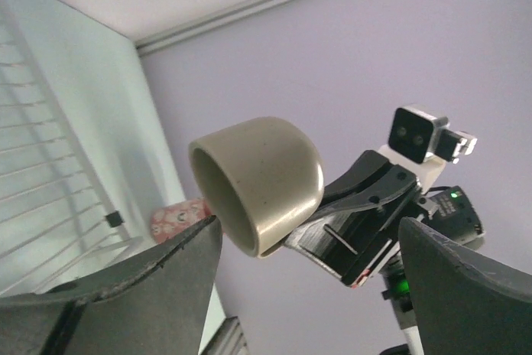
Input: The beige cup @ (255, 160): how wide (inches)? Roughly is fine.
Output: Roughly 3 inches.
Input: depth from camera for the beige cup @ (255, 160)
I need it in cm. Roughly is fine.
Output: Roughly 15 centimeters.
